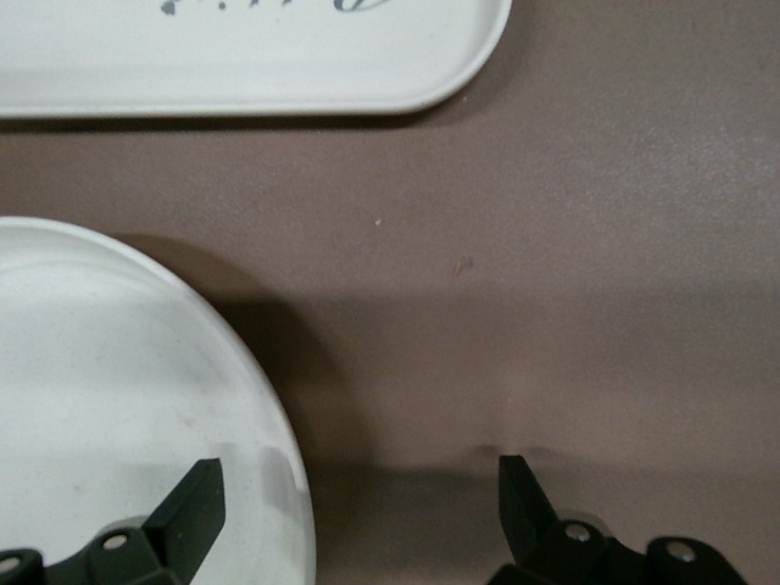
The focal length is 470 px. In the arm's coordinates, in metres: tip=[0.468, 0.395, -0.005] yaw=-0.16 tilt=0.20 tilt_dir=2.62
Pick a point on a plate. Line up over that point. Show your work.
Plate: pixel (122, 404)
Spot straight below the gripper: (362, 466)
Error right in the picture ≈ -0.086 m
Error up in the picture ≈ 0.021 m
Picture right, in the arm's axes = (cos(yaw), sin(yaw)) = (cos(-0.16), sin(-0.16)) = (0.987, -0.159)
Picture up, in the arm's axes = (-sin(yaw), cos(yaw)) = (0.159, 0.987)
Move = error right × picture right + error up × picture up = -0.086 × (0.987, -0.159) + 0.021 × (0.159, 0.987) = (-0.082, 0.034) m
Goal = tip + move = (0.468, 0.395) + (-0.082, 0.034) = (0.386, 0.429) m
Distance to move = √((-0.082)² + 0.034²) = 0.089 m
Lined up already (within 0.02 m)? 0.089 ≥ 0.02, so no
